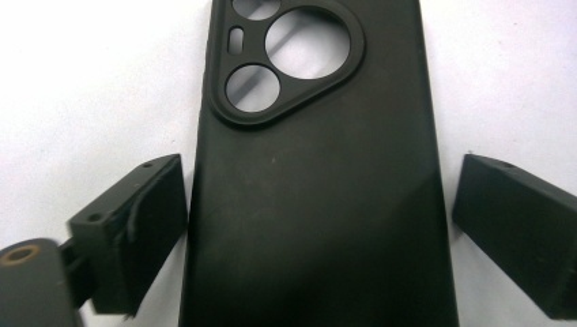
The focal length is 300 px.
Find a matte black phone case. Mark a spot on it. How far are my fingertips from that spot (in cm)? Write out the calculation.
Where the fingertips would meet: at (314, 168), depth ≈ 11.2 cm
Matte black phone case: at (319, 244), depth ≈ 8.7 cm
Forward = object depth - fingertip depth = 8.7 - 11.2 = -2.5 cm
Right of the fingertips ≈ -0.1 cm
Down from the fingertips ≈ 2.2 cm
Straight-line distance = sqrt(forward^2 + right^2 + down^2) = sqrt((-2.5)^2 + (-0.1)^2 + 2.2^2) = 3.3 cm
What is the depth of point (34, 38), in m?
0.12
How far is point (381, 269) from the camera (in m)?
0.08
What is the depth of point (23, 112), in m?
0.11
